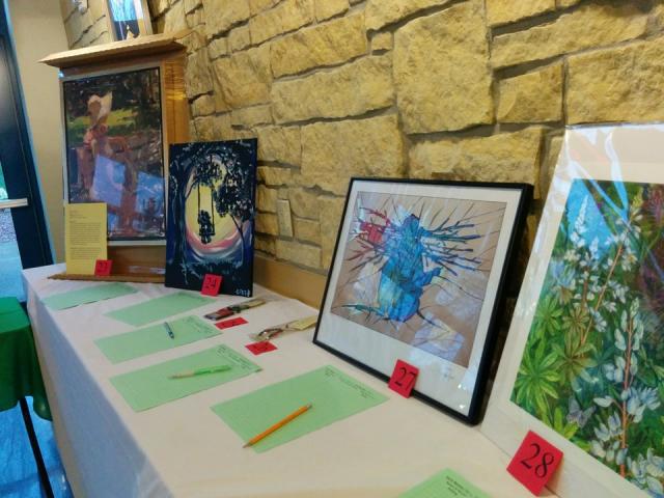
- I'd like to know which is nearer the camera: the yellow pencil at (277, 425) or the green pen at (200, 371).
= yellow pencil
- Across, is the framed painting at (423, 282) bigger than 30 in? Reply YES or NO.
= NO
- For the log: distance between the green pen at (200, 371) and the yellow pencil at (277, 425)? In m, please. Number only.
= 0.28
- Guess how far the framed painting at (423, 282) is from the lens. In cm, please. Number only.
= 129
